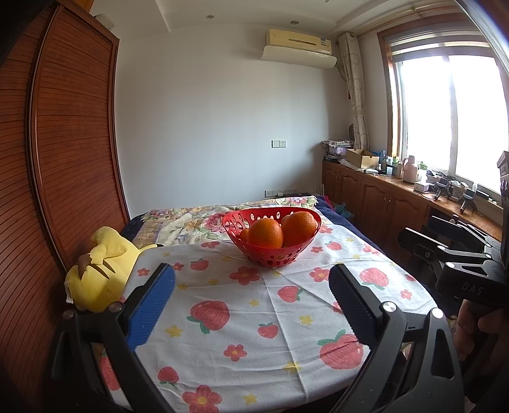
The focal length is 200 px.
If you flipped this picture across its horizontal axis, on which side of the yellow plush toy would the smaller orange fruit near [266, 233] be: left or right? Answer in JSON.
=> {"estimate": "right"}
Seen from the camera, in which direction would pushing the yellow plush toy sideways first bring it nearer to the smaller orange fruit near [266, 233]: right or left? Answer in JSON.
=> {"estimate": "right"}
